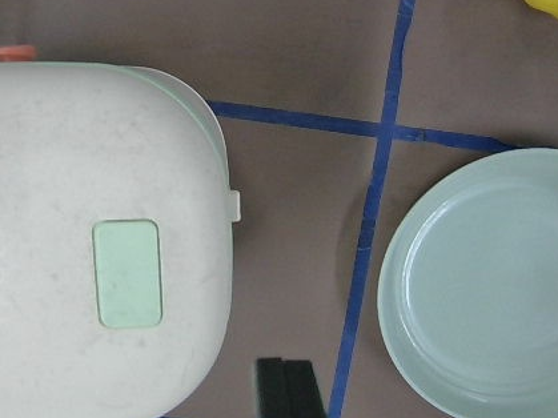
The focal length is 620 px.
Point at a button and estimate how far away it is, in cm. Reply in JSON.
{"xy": [129, 274], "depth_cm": 24.5}
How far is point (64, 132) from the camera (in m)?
0.237
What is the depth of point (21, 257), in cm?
24.2
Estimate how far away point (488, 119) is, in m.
0.421
